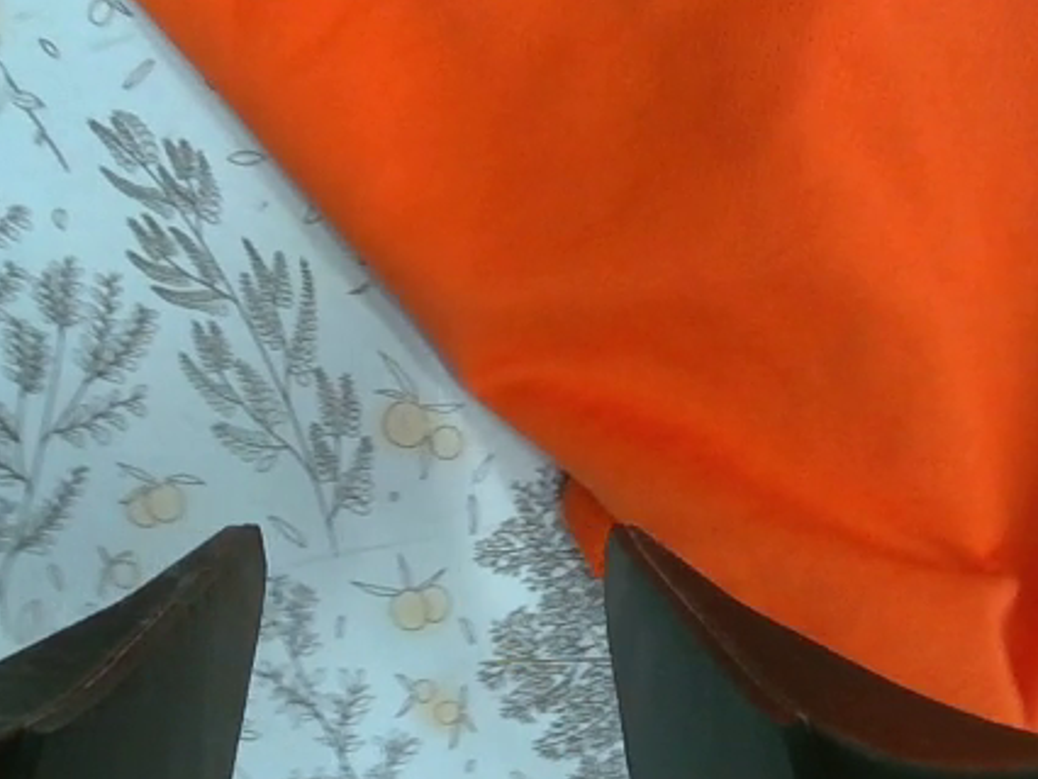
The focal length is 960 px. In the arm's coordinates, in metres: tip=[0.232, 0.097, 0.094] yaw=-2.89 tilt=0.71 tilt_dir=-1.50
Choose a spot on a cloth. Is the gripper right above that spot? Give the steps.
Cloth: at (771, 154)
Spot straight below the gripper: (382, 440)
Error right in the image: about 0.079 m
Error up in the image: about 0.065 m
Image right, in the arm's axes = (cos(yaw), sin(yaw)) = (cos(-2.89), sin(-2.89)) = (-0.969, -0.249)
Image up, in the arm's axes = (-sin(yaw), cos(yaw)) = (0.249, -0.969)
Move = error right * image right + error up * image up = 0.079 * (-0.969, -0.249) + 0.065 * (0.249, -0.969) = (-0.060, -0.083) m
Target = tip + move = (0.232, 0.097) + (-0.060, -0.083) = (0.172, 0.014) m
Length of the move = sqrt((-0.060)^2 + (-0.083)^2) = 0.102 m
Lined up (within 0.02 m)? 0.102 >= 0.02, so no
